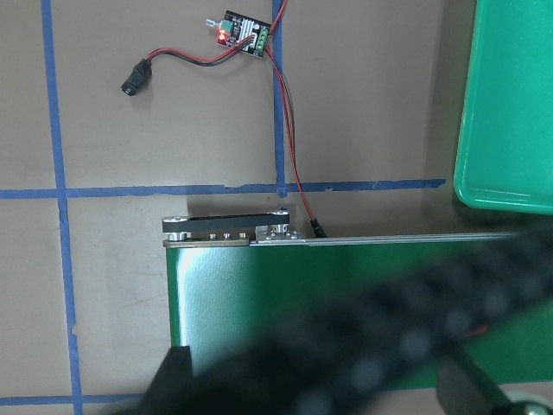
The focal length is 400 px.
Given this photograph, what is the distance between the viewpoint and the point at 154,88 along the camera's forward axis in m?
0.43

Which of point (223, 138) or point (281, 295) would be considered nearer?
point (281, 295)

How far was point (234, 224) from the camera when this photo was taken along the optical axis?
0.39 metres

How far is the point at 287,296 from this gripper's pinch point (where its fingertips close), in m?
0.22

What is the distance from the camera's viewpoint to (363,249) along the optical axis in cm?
38.1

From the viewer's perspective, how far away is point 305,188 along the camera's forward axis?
446 mm

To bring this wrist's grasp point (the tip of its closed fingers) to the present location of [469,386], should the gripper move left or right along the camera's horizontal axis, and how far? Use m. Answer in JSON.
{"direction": "right", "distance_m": 0.043}

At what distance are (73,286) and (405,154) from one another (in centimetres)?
40.0

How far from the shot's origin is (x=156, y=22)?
0.42 meters

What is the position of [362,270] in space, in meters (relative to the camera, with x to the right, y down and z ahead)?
(0.080, 0.058, 0.383)

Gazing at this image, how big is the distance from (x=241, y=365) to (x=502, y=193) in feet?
1.40

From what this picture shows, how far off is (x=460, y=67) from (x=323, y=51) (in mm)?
152

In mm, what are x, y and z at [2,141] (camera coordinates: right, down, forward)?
(-297, -73, 428)

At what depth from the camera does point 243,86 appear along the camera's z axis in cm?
43.1

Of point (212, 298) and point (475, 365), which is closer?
point (475, 365)

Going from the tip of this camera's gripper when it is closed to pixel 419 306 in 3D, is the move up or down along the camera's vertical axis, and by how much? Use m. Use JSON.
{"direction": "up", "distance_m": 0.022}

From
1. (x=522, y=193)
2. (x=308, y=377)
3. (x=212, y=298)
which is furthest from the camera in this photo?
(x=522, y=193)

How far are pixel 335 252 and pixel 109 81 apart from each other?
0.30 m

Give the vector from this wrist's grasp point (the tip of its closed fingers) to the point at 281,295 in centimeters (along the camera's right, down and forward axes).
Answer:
(-1.0, 2.5, 22.1)

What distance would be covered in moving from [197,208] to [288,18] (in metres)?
0.23

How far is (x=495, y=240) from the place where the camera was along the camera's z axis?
1.266 feet

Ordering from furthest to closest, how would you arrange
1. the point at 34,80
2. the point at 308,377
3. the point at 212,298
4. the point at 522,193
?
the point at 522,193 → the point at 34,80 → the point at 212,298 → the point at 308,377

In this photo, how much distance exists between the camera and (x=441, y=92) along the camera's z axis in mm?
441

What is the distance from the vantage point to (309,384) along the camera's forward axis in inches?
4.80

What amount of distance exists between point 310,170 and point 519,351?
0.918 feet

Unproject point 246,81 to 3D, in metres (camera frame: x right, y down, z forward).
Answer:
(-0.035, -0.137, 0.431)
